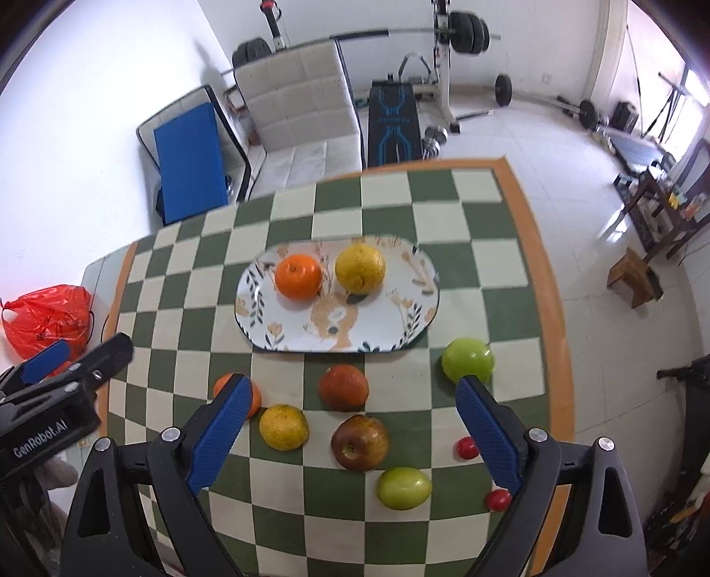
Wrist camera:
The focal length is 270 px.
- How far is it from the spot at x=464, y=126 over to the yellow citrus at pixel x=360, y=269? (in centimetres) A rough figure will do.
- 173 centimetres
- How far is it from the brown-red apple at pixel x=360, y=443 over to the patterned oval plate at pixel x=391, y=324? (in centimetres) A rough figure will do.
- 15 centimetres
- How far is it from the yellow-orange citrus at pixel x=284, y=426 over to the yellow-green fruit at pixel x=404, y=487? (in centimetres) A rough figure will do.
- 14 centimetres
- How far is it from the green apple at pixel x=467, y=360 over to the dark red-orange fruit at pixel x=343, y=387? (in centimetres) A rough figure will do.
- 13 centimetres
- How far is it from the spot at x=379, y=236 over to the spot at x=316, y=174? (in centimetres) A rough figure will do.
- 64 centimetres
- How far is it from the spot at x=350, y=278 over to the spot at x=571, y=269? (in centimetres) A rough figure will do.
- 124 centimetres
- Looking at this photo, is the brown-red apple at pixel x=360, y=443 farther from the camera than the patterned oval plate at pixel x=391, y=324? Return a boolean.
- False
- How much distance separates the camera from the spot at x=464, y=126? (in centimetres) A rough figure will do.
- 142 centimetres
